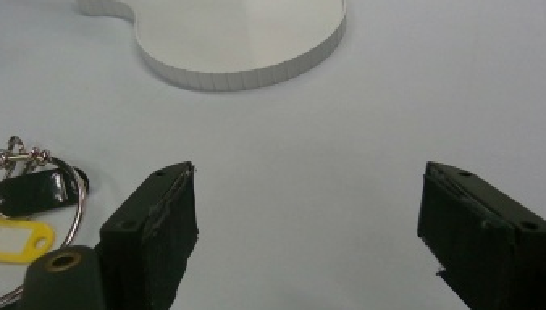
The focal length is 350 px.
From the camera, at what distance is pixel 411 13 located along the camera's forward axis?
28.4 cm

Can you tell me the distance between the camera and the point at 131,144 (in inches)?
8.74

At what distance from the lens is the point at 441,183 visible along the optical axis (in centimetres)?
9.0

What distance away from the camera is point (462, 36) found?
260mm

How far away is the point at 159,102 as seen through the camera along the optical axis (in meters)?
0.244

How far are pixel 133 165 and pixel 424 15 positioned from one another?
24.6cm

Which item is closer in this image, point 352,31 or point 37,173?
point 37,173

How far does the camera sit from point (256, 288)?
0.160m

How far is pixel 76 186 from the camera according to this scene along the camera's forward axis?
185 millimetres

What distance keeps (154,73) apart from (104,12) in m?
0.111

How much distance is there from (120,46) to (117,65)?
0.086 ft

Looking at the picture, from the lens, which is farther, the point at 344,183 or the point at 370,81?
the point at 370,81

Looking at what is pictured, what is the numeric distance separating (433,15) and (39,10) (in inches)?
14.10

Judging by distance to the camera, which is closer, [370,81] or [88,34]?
[370,81]

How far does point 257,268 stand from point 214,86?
13.2cm

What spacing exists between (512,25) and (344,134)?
0.561ft

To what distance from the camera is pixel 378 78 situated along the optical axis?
240mm

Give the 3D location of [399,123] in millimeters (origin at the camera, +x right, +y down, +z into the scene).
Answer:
(77, -19, 214)

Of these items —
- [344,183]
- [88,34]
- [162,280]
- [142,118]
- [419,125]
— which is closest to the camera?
[162,280]

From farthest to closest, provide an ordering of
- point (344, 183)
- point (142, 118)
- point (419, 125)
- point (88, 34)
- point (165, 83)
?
point (88, 34) > point (165, 83) > point (142, 118) > point (419, 125) > point (344, 183)

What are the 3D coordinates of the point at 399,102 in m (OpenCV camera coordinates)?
(0.081, -0.034, 0.225)

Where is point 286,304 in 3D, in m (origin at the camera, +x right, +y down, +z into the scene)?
(0.006, 0.067, 0.155)

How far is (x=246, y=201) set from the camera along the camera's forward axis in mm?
189
